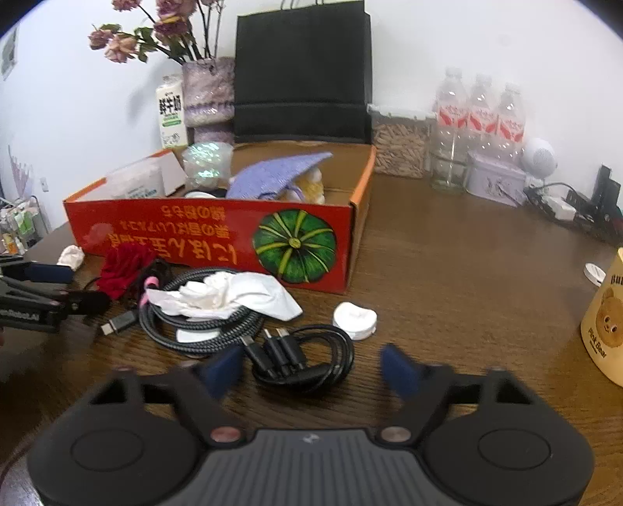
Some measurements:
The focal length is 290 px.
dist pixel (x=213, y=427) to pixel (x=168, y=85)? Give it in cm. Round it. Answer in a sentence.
The Euclidean distance from pixel (x=213, y=427) to pixel (x=168, y=85) measures 72 centimeters.
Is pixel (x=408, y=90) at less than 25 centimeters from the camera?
Nope
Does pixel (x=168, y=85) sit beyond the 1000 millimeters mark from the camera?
Nope
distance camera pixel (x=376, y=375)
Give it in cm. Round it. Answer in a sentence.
Pixel (x=376, y=375) sits 16 centimeters from the camera.
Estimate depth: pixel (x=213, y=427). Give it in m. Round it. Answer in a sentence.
The estimated depth of pixel (x=213, y=427) from the camera is 0.06 meters.
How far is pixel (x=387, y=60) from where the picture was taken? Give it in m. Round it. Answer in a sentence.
Looking through the camera, pixel (x=387, y=60) is about 0.44 meters away.
